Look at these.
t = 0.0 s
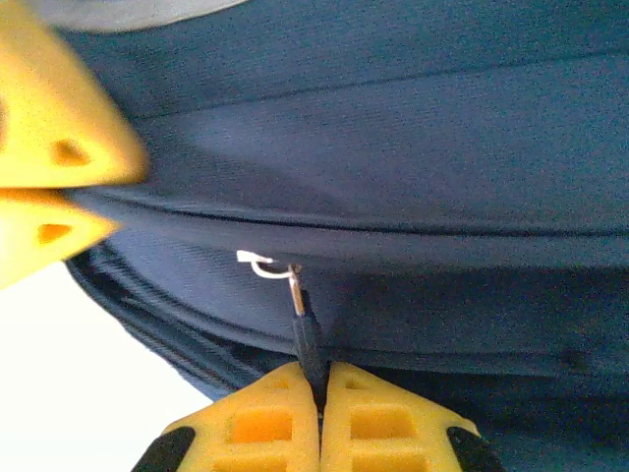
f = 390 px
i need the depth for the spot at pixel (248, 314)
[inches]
3.9

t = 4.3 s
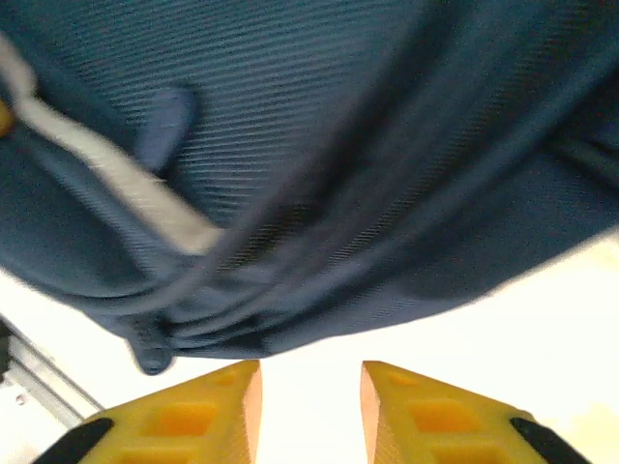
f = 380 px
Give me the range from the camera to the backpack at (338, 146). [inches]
3.5

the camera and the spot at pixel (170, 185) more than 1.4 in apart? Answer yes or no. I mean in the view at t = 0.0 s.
yes

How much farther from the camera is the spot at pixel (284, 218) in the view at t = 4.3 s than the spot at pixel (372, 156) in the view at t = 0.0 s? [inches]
1.0

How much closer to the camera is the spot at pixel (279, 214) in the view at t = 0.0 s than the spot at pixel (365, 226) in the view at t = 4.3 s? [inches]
1.4

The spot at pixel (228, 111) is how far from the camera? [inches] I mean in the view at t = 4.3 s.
3.7

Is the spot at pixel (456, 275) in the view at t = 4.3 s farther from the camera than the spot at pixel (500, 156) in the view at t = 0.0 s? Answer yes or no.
yes

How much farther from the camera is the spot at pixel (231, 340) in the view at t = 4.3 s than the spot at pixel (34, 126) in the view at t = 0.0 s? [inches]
3.1

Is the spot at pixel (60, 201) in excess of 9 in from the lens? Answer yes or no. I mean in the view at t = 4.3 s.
no

